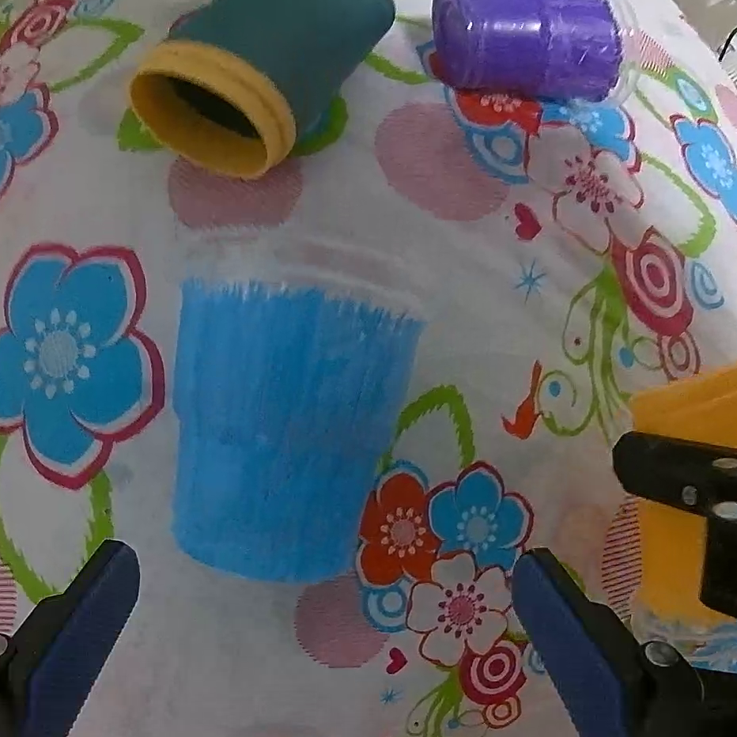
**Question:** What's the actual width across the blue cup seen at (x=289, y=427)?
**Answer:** About 57 millimetres.

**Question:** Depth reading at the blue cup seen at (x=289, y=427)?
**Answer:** About 109 millimetres.

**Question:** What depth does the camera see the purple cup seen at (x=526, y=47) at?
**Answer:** About 149 millimetres.

